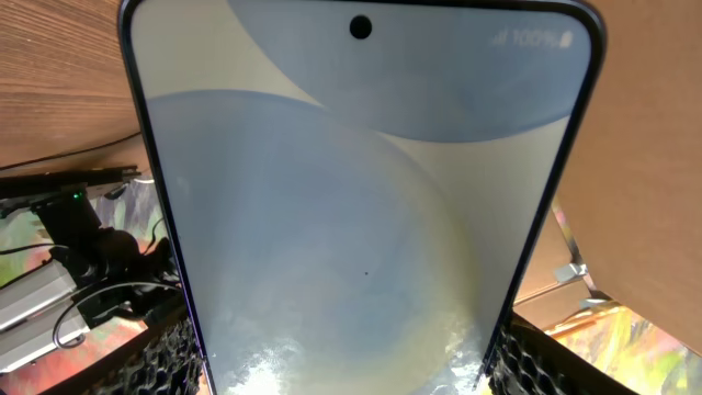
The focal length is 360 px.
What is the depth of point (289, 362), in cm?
9.3
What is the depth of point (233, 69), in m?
0.061
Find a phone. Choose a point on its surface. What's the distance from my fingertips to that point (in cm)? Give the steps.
Where the fingertips would meet: pixel (348, 324), depth ≈ 9.5 cm
Phone: pixel (359, 124), depth ≈ 6.5 cm
Ahead = object depth - fingertip depth = 6.5 - 9.5 = -3.0 cm
Right of the fingertips ≈ 0.2 cm
Down from the fingertips ≈ -4.7 cm
Total distance = √(ahead² + right² + down²) = √((-3.0)² + 0.2² + (-4.7)²) = 5.6 cm
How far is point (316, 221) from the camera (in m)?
0.074
